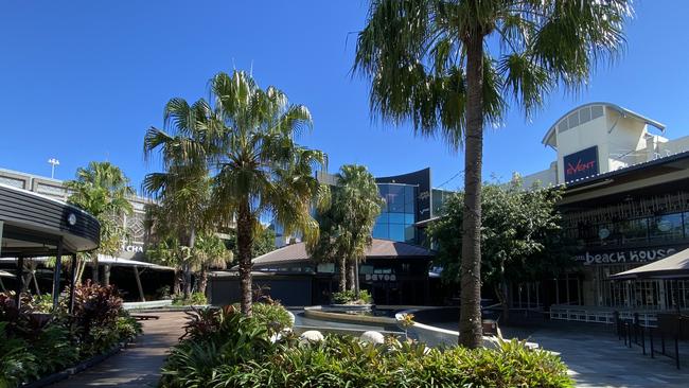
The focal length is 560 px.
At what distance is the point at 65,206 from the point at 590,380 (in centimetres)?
1175

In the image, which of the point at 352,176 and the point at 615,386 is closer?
the point at 615,386

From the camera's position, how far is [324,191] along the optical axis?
1661 centimetres

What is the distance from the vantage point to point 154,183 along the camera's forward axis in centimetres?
1486

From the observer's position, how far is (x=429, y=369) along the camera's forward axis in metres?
7.32

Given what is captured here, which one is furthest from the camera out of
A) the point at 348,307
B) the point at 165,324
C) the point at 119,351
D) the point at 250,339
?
the point at 348,307

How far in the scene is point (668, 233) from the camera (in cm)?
2325

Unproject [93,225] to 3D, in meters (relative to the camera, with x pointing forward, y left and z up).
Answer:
(15.53, 6.91, -0.86)

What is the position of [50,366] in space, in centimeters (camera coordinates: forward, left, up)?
(1045, 545, -319)

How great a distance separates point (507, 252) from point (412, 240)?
32.1m

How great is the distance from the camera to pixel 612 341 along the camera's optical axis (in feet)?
60.4

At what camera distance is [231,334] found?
928 centimetres

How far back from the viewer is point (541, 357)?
7.82m

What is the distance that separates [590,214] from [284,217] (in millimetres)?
18559

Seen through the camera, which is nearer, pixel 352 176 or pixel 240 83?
pixel 240 83

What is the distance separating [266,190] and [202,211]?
73.7 inches

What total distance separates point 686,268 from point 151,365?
12.2 m

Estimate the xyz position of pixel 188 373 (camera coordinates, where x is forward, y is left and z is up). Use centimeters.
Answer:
(782, 217, -249)

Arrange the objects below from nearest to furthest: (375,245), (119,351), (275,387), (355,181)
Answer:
(275,387) → (119,351) → (355,181) → (375,245)

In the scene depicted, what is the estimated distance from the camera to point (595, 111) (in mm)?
55219

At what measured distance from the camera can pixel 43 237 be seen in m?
14.2

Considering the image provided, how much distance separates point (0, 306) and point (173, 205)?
4.42 meters

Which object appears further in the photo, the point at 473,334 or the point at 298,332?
the point at 298,332
